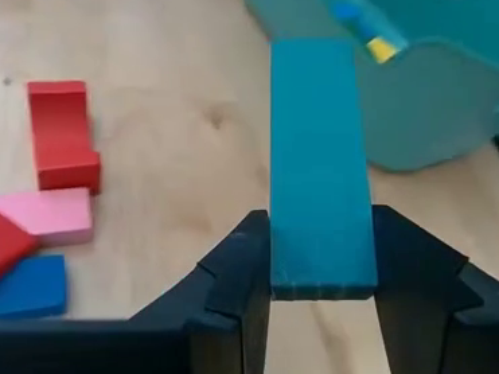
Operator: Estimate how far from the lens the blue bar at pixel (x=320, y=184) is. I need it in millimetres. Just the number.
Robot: 105
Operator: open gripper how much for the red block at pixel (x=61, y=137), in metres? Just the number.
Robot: 0.029
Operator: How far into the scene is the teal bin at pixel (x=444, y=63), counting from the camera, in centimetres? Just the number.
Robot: 23.7
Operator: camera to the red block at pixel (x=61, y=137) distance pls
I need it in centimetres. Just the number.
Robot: 23.5
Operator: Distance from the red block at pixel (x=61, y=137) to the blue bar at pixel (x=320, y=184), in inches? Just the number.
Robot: 7.2
